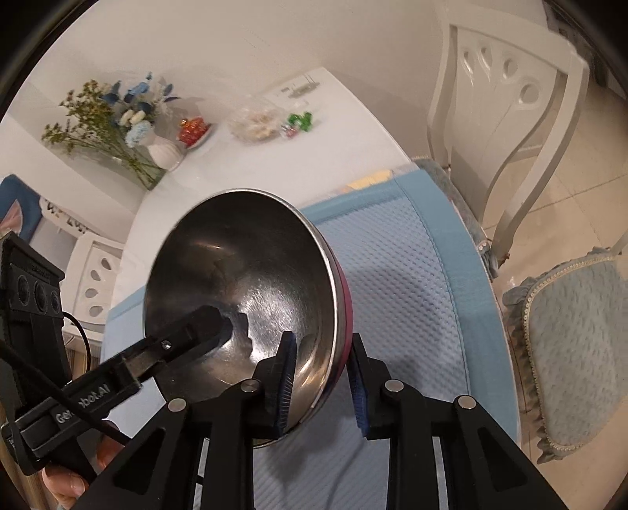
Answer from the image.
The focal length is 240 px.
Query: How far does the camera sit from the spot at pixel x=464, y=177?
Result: Approximately 47.1 centimetres.
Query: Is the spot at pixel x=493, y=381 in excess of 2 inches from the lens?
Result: yes
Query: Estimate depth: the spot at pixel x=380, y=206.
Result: The spot at pixel x=380, y=206 sits about 23.0 centimetres away.
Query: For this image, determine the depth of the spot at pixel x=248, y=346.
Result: Roughly 14.7 centimetres.
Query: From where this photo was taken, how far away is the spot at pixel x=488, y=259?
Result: Close to 44.4 centimetres.
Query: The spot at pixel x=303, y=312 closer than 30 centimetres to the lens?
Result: yes
